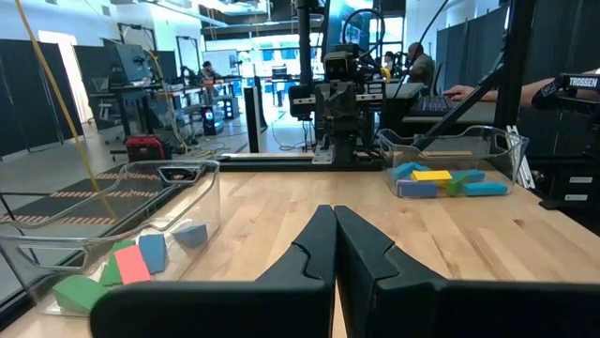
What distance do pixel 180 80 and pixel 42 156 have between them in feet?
7.655

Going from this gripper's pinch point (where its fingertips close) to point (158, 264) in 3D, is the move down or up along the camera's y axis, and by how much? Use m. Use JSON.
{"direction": "down", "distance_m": 0.101}

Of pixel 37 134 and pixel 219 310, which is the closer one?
pixel 219 310

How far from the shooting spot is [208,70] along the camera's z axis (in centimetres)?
485.3

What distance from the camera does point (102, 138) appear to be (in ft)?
15.560

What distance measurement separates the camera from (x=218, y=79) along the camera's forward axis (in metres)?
4.886

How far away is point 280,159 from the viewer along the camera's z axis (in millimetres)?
847

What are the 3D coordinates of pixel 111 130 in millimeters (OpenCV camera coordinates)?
(-3031, -674, 4776)

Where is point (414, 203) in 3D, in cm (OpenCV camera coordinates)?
(20.9, 5.7, 56.4)

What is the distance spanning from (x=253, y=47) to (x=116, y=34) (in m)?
2.243

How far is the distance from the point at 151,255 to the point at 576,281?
0.516m

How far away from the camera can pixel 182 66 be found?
4.679m

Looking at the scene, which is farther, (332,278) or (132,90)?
(132,90)

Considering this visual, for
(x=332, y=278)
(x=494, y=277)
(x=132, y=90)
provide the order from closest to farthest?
(x=332, y=278) < (x=494, y=277) < (x=132, y=90)

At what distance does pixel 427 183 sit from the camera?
0.589 m

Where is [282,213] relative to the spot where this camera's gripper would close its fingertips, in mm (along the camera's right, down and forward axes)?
(-46, 55, 443)

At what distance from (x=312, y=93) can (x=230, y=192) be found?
0.902 feet

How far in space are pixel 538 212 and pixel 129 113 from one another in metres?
4.942

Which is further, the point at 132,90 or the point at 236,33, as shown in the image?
the point at 236,33

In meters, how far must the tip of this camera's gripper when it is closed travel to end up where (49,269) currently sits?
0.376

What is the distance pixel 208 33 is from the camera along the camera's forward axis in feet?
16.172

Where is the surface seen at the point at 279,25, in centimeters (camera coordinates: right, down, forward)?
(-35.3, -228.4, 471.6)

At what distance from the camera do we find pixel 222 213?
0.566 m

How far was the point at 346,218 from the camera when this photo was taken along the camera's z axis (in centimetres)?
9.4

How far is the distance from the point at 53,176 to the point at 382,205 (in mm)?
4399

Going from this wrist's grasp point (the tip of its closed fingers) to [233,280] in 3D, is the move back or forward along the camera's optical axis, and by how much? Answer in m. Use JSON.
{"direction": "forward", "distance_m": 0.273}

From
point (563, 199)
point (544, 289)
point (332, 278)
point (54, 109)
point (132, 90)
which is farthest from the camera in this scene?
point (54, 109)
